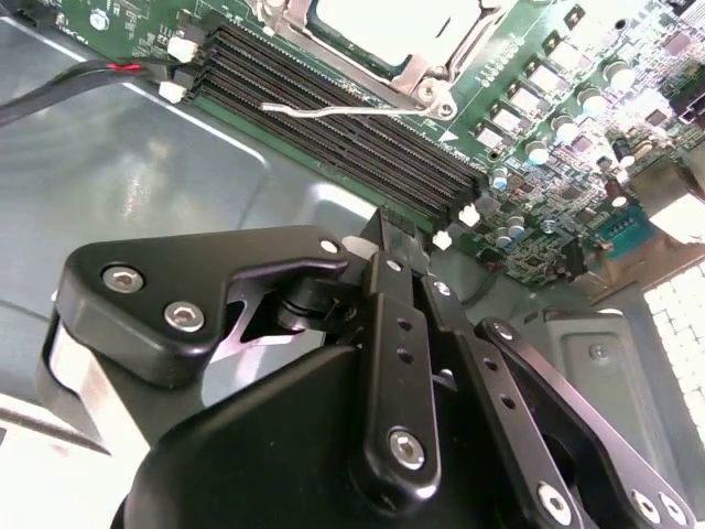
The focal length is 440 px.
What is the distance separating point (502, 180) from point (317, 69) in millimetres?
96

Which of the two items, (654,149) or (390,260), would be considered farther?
(654,149)

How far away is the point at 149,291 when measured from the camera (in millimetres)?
74

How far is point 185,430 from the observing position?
0.059 m

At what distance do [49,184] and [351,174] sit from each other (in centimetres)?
12.7

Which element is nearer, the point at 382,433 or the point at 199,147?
the point at 382,433

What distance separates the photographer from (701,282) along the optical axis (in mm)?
175

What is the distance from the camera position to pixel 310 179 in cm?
22.1

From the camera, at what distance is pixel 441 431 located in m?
0.080

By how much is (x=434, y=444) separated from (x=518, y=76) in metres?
0.157

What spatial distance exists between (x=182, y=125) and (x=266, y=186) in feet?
0.155

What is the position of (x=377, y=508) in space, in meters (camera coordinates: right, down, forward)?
(0.004, 0.034, 0.060)

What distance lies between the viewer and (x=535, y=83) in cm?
16.7

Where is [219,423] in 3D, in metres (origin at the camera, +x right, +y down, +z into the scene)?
(-0.019, 0.023, 0.061)

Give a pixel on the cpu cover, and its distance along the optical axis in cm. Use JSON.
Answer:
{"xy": [410, 75], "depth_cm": 17.3}

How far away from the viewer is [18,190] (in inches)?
5.71

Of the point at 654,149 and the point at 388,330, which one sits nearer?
the point at 388,330

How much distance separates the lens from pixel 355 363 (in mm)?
85

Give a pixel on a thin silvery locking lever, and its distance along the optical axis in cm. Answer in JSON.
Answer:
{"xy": [353, 108], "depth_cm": 19.0}
